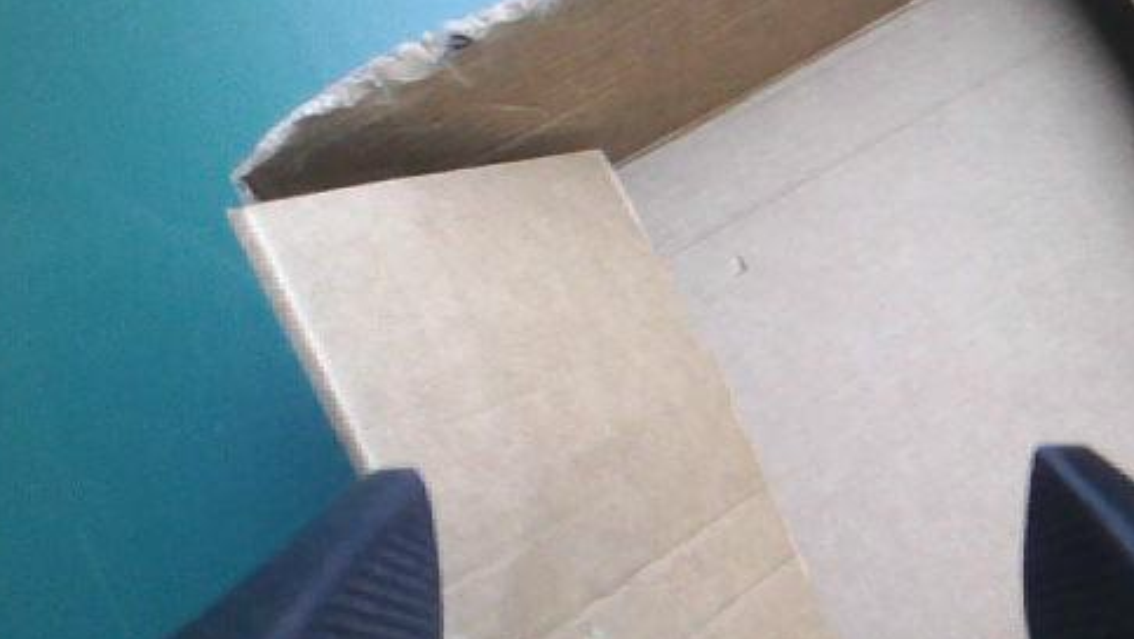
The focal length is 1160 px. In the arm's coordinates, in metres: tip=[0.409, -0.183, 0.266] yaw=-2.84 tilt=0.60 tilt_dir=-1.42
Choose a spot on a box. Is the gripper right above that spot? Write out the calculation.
Box: pixel (916, 233)
Going straight down, the gripper lands at: (665, 526)
Error right in the image: about 0.074 m
Error up in the image: about 0.076 m
Image right, in the arm's axes = (cos(yaw), sin(yaw)) = (cos(-2.84), sin(-2.84)) = (-0.955, -0.297)
Image up, in the arm's axes = (-sin(yaw), cos(yaw)) = (0.297, -0.955)
Move = error right * image right + error up * image up = 0.074 * (-0.955, -0.297) + 0.076 * (0.297, -0.955) = (-0.048, -0.095) m
Goal = tip + move = (0.409, -0.183) + (-0.048, -0.095) = (0.361, -0.278) m
Distance to move = sqrt((-0.048)^2 + (-0.095)^2) = 0.106 m
Lined up (within 0.02 m)? 0.106 >= 0.02, so no
